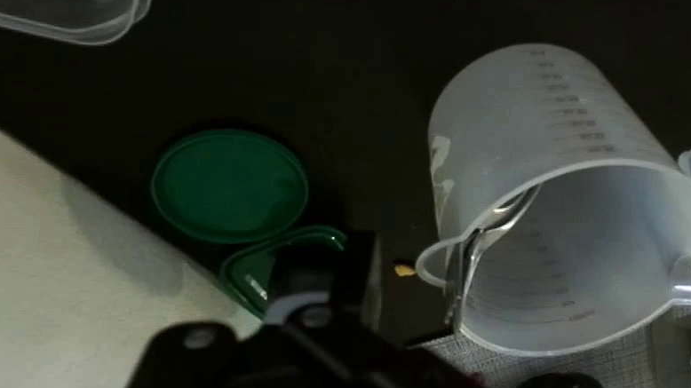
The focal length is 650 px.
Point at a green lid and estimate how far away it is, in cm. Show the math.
Pixel: (228, 178)
Endpoints: (151, 186), (307, 186)
Apparent size = 307 - 151 = 156 px
Physical size ≈ 8.6 cm
Distance from the camera = focal length · physical size / apparent size = 650 · 8.6 / 156 = 35.8 cm
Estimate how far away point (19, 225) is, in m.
0.363
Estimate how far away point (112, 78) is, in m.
0.317
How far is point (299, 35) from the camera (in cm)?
31.7
